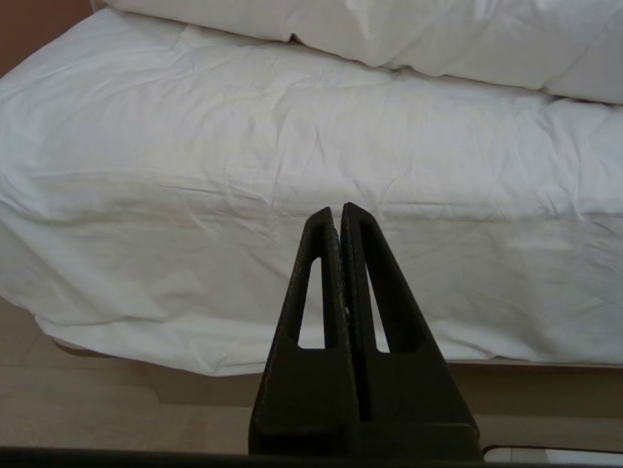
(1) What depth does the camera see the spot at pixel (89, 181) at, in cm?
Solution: 42 centimetres
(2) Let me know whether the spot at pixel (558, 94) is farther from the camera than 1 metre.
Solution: no
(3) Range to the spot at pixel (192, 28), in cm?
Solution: 63 centimetres
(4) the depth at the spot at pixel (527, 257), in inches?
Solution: 17 inches
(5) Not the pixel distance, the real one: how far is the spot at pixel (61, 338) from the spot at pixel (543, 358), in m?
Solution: 0.59 metres
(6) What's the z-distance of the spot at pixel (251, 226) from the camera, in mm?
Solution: 427 millimetres
